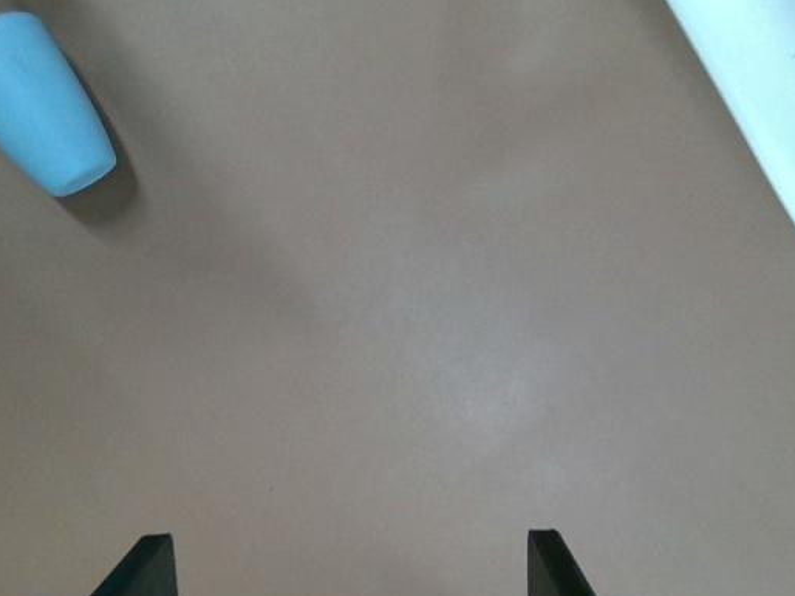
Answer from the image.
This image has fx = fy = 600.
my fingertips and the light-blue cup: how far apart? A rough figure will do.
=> Approximately 0.39 m.
